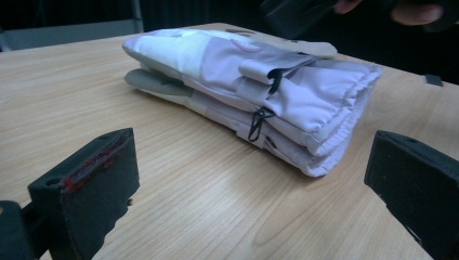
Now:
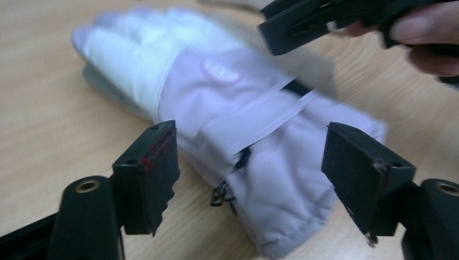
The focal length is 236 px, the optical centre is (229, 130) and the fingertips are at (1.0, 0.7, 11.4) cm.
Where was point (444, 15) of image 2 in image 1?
out of view
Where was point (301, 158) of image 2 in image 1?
[320, 81]
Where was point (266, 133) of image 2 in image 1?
[292, 65]
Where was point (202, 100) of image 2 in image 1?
[235, 61]
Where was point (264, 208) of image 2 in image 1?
[301, 108]
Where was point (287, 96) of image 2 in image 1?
[301, 55]
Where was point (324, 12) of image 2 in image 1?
out of view
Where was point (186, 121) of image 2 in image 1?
[225, 74]
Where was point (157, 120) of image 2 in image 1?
[200, 78]
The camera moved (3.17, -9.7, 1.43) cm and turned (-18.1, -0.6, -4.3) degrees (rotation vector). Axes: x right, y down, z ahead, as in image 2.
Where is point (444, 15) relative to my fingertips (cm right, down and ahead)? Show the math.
Match in image 1: out of view, so can't triangulate
Estimated depth ≈ 11.6 cm
Right of the camera = (x - centre x) · depth / focal length = (444 - 229) · 11.6 / 236 = 10.6 cm
Down from the camera = (y - centre y) · depth / focal length = (15 - 130) · 11.6 / 236 = -5.7 cm
From the fingertips = (right, down, depth) - fingertips = (10.6, -5.7, 11.6) - (1.0, 0.7, 11.4) = (9.6, -6.4, 0.2) cm
If I closed now, would that point be between the fingertips? no
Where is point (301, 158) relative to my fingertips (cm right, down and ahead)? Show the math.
Match in image 1: (320, 81)
Lens distortion: small
Corrected for the turn = (320, 81) rotated by (18.1, 0.6, 4.3) degrees = (341, 3)
Shift in y = 3 - 158 = -155 px
Pixels from centre = 3 - 130 = -127 px
Depth = (focal length · move down - pixels from centre · move ahead) / shift = (236 · (-9.7) - (-127) · 1.43) / (-155) = (-2289.2 - (-181.61)) / (-155) = -2107.59 / (-155) = 13.6 cm
Right of the camera = (x - centre x) · depth / focal length = (301 - 229) · 13.6 / 236 = 4.1 cm
Down from the camera = (y - centre y) · depth / focal length = (158 - 130) · 13.6 / 236 = 1.6 cm
From the fingertips = (right, down, depth) - fingertips = (4.1, 1.6, 13.6) - (1.0, 0.7, 11.4) = (3.1, 0.9, 2.2) cm
If I closed now, would that point be between the fingertips? no
